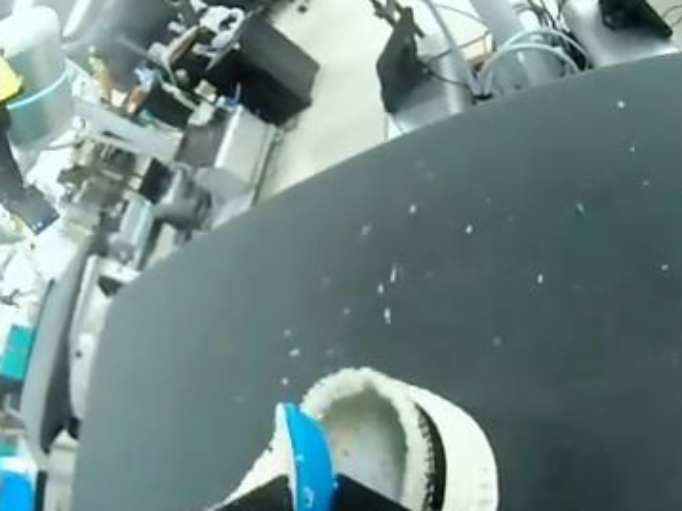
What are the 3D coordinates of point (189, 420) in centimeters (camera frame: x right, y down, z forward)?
(-11.5, 12.2, 27.1)

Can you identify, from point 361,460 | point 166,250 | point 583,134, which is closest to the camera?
point 361,460

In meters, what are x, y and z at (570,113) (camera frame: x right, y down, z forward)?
(0.114, -0.077, 0.171)

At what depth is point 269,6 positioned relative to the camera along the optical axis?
147.31 inches

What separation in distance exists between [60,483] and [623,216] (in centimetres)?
140.5

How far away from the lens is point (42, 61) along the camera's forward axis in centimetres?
31.2

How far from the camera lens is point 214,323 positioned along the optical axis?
0.999 feet

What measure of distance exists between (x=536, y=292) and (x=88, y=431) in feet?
1.88

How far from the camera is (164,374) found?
332 mm

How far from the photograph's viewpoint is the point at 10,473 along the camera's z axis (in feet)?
2.72

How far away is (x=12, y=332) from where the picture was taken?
1.91 meters

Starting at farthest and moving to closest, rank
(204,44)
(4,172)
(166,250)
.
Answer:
(166,250)
(204,44)
(4,172)

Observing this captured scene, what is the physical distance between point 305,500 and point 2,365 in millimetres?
2813

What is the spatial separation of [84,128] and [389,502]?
224.9cm

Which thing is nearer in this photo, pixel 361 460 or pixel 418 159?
pixel 361 460

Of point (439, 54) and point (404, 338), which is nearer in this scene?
point (404, 338)

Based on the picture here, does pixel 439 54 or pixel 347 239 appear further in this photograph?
pixel 439 54

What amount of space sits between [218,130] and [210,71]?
0.35 m

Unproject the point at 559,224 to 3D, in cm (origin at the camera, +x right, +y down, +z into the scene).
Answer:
(9.2, -1.7, 15.4)

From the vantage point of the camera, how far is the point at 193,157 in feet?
5.89

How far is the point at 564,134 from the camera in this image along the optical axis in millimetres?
169

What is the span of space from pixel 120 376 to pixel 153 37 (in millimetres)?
2016

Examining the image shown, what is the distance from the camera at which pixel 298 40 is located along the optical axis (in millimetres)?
2829
